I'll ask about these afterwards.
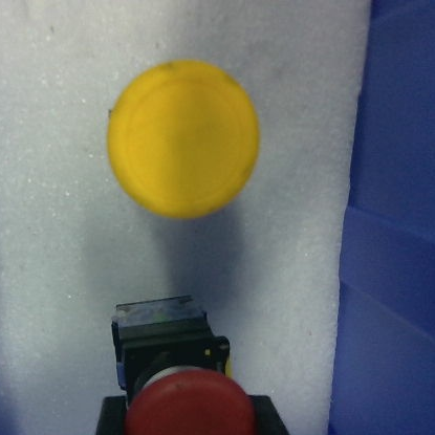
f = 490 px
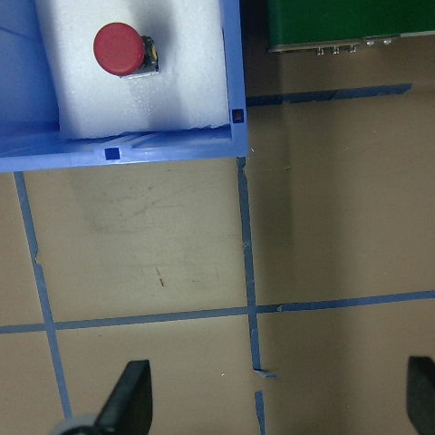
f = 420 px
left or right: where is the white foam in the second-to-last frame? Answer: left
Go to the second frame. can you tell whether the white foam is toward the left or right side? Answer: left
